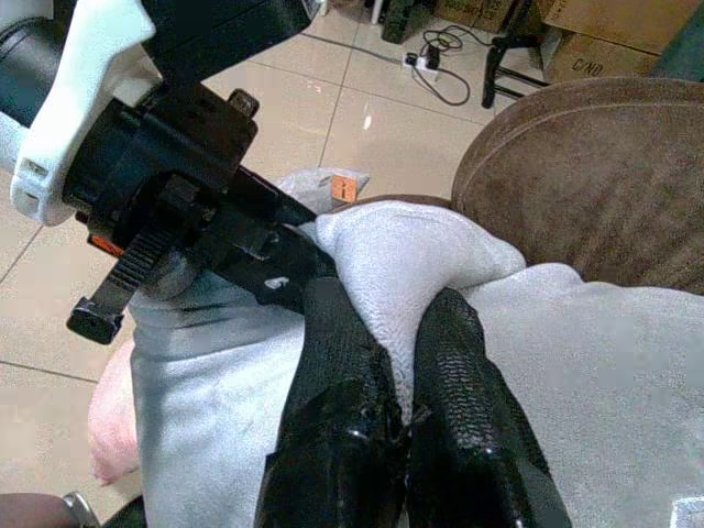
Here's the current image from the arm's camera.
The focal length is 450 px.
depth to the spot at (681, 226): 51 cm
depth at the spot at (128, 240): 14 cm
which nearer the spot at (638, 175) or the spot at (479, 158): the spot at (638, 175)
